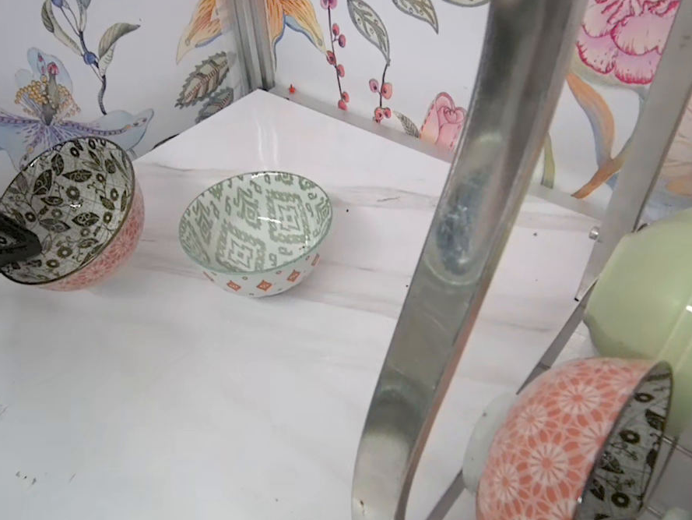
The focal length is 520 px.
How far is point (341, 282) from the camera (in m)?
0.43
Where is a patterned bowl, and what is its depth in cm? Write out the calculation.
Position in the image: (254, 226)
Opposite edges: (187, 207), (318, 251)
Apparent size = √((318 - 187)² + (251 - 207)²) = 138 px
Actual size ≈ 11.2 cm
Depth = focal length × actual size / apparent size = 520 × 11.2 / 138 = 42.2 cm
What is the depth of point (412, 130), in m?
0.60
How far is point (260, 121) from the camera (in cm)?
61.5
